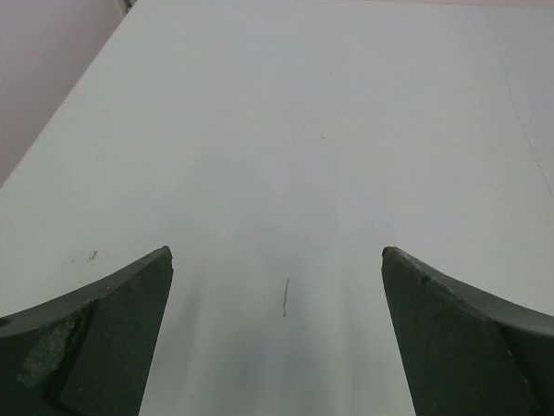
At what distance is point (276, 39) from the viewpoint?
1.317 feet

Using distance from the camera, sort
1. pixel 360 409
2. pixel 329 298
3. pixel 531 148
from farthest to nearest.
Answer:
1. pixel 531 148
2. pixel 329 298
3. pixel 360 409

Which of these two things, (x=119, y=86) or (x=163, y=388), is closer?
(x=163, y=388)

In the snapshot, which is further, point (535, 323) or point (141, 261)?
point (141, 261)

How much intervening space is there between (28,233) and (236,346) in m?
0.18

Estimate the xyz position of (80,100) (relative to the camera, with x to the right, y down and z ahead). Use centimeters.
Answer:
(-19.1, -10.5, 35.3)

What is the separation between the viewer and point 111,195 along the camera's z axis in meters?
0.28

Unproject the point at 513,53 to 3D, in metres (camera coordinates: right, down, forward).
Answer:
(0.246, -0.160, 0.374)

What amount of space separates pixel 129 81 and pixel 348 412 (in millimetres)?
350

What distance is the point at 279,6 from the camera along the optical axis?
17.49 inches

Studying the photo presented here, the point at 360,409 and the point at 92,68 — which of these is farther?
the point at 92,68

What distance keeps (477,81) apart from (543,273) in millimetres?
202

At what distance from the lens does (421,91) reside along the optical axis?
34.4cm

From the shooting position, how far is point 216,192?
28.2 cm

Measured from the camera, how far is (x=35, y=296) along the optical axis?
0.774 ft

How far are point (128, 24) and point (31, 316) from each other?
442mm

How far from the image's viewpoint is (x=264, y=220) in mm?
265

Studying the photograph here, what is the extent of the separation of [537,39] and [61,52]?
1.701 ft

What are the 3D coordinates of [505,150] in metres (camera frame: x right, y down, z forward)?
(0.190, -0.048, 0.297)

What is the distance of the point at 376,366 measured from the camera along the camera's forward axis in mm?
205

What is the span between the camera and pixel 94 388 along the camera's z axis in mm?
88

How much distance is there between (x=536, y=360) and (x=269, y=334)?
172 millimetres

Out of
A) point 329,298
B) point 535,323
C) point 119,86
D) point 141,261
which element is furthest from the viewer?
point 119,86
